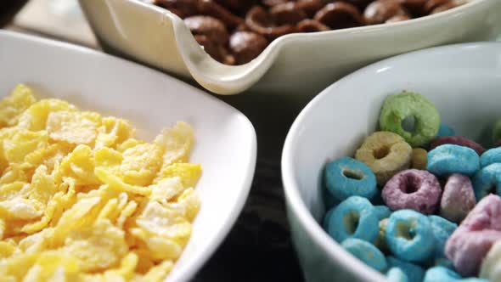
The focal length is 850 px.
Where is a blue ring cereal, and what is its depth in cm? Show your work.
Pixel: (453, 160)
Opposite edges: (428, 160), (479, 160)
Size in pixels = 479 - 428 = 51 px
Real size: about 1.3 cm
Depth = focal length * real size / size in pixels = 850 * 1.3 / 51 = 21.7 cm
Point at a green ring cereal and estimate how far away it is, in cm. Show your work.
Pixel: (408, 110)
Opposite edges: (383, 104), (437, 131)
Size in pixels = sqrt((437 - 383)^2 + (131 - 104)^2) = 60 px
Real size: about 1.6 cm
Depth = focal length * real size / size in pixels = 850 * 1.6 / 60 = 22.7 cm
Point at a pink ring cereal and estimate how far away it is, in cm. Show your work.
Pixel: (413, 191)
Opposite edges: (382, 191), (441, 192)
Size in pixels = sqrt((441 - 382)^2 + (192 - 191)^2) = 59 px
Real size: about 1.5 cm
Depth = focal length * real size / size in pixels = 850 * 1.5 / 59 = 21.6 cm
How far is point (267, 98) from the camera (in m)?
0.247
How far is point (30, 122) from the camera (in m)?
0.243
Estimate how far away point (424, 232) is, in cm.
19.7
